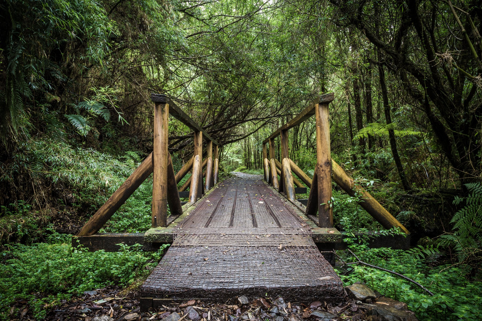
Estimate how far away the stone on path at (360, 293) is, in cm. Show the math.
Opposite edges: (345, 290), (376, 295)
Actual span ≈ 21.2 cm
Span in the image = √((376 − 345)² + (295 − 290)²) = 31 px
Focal length ≈ 230 px
Distance from the camera = focal length × actual span / span in the image = 230 × 21.2 / 31 = 157.3 cm
